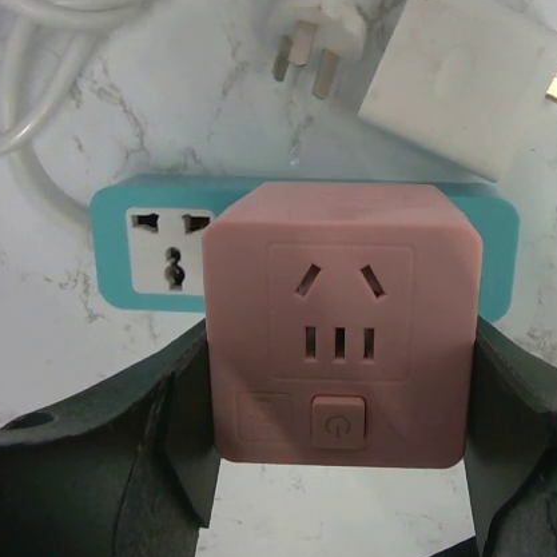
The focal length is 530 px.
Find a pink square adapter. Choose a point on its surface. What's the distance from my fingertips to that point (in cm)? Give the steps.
Where the fingertips would meet: at (343, 319), depth ≈ 14.9 cm
Pink square adapter: at (343, 285), depth ≈ 11.0 cm
Forward = object depth - fingertip depth = 11.0 - 14.9 = -3.9 cm
Right of the fingertips ≈ 0.0 cm
Down from the fingertips ≈ -1.2 cm
Distance = sqrt(forward^2 + right^2 + down^2) = sqrt((-3.9)^2 + 0.0^2 + (-1.2)^2) = 4.1 cm
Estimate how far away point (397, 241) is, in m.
0.107
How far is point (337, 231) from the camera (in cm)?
10.7
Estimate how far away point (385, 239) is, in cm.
10.7
